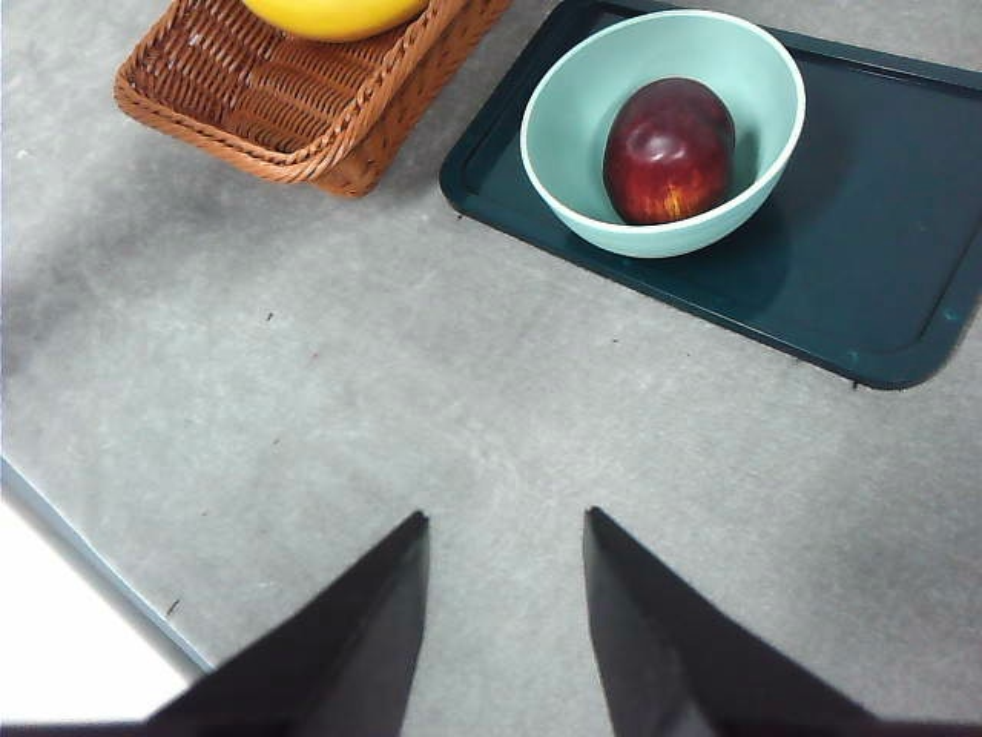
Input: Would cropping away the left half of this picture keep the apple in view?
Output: yes
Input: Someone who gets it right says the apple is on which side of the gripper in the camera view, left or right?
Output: right
